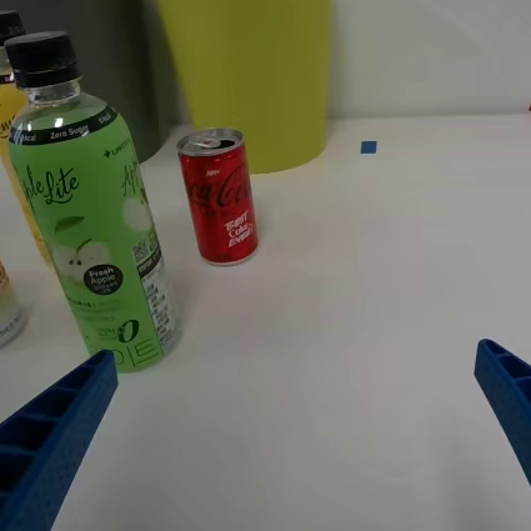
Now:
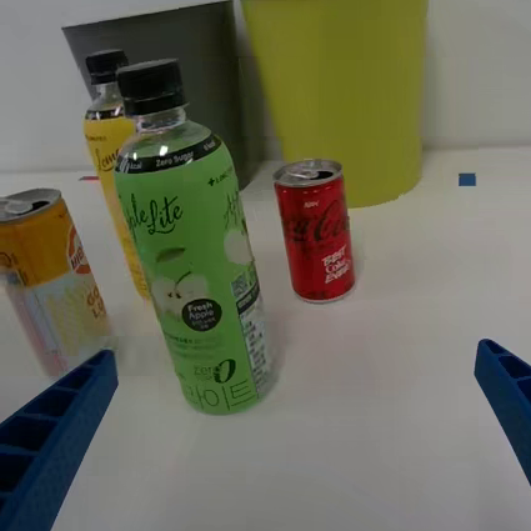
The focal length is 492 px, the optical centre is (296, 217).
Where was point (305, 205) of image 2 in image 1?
[207, 173]
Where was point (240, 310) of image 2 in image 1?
[141, 274]
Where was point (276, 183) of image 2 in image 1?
[180, 151]
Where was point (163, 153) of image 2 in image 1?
[57, 125]
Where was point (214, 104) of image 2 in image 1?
[120, 67]
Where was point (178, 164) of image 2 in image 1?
[72, 136]
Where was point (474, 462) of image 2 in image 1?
[351, 399]
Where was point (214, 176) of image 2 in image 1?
[109, 148]
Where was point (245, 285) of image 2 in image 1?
[146, 250]
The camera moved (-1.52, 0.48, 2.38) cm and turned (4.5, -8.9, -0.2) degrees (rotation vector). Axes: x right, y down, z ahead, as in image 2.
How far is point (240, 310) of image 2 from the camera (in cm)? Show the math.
Match in image 1: (141, 274)
Lens distortion: small
Corrected for the turn = (141, 274) rotated by (-4.5, 8.9, 0.2) degrees = (220, 311)
Disparity in x = 220 - 240 = -20 px
Pixels from centre = 220 - 296 = -76 px
Depth = (focal length * move right - pixels from centre * move ahead) / disparity = (492 * (-1.52) - (-76) * 2.38) / (-20) = (-747.84 - (-180.88)) / (-20) = -566.96 / (-20) = 28.3 cm
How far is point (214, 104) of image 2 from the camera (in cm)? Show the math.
Match in image 1: (120, 67)
Lens distortion: small
Corrected for the turn = (120, 67) rotated by (-4.5, 8.9, 0.2) degrees = (205, 113)
Disparity in x = 205 - 214 = -9 px, too small to triangulate
Depth ≈ 55.6 cm
